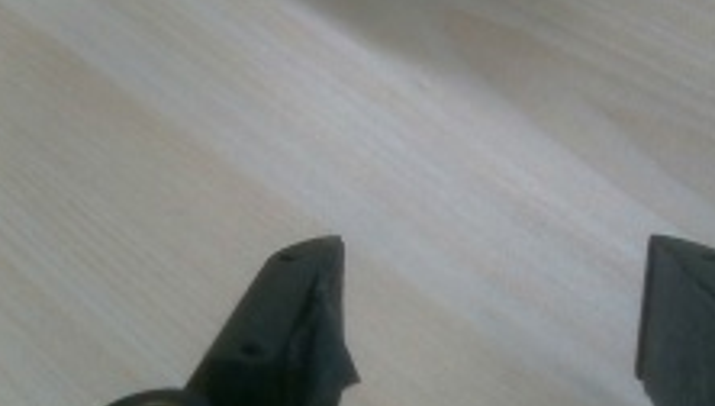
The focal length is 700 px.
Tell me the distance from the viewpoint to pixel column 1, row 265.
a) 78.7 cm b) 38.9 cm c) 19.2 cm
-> c
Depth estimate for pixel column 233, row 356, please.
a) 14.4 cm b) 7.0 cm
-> b
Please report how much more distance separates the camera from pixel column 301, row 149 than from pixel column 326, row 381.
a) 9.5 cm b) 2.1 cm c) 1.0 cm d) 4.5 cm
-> a
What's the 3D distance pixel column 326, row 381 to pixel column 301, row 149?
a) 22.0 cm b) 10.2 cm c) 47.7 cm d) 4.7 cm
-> b
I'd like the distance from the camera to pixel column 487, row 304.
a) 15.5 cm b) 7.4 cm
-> a
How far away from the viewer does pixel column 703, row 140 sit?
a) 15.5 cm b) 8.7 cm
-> a
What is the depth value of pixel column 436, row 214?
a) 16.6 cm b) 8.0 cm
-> a
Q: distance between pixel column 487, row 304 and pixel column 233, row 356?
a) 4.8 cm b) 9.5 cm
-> b
